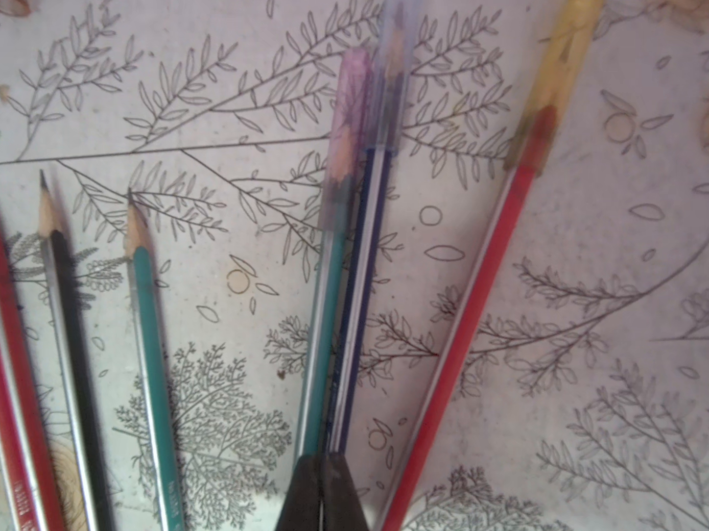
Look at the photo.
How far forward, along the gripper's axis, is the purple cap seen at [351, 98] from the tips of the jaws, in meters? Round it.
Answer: 0.05m.
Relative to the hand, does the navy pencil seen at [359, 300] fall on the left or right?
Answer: Right.
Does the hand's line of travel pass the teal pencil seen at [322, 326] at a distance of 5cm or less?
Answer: Yes.
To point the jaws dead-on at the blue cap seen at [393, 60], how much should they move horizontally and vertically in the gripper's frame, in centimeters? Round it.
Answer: Right by 2cm, up by 10cm.
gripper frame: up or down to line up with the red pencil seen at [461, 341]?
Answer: Up.
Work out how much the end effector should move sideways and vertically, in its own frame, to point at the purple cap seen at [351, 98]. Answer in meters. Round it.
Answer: Right by 0.01m, up by 0.09m.
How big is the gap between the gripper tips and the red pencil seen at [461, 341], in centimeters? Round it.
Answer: 5cm.
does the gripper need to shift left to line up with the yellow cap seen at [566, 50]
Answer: No.
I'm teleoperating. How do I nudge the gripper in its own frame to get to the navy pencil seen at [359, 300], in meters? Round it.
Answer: Right by 0.01m, up by 0.04m, forward by 0.03m.
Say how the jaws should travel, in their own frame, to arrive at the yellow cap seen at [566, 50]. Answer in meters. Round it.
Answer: Right by 0.07m, up by 0.10m, forward by 0.05m.
